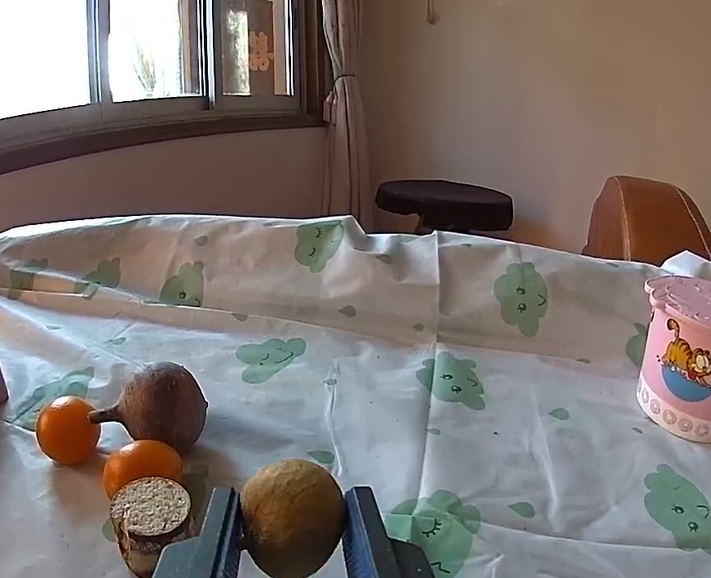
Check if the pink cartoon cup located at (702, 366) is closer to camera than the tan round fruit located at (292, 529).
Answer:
no
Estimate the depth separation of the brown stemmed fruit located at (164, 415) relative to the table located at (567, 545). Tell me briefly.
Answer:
Just about 3 centimeters.
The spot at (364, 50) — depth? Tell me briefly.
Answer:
About 247 centimeters.
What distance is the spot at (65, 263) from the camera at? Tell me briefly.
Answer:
That's 45 centimeters.
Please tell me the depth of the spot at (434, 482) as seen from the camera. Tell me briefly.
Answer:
I'd say 22 centimeters.
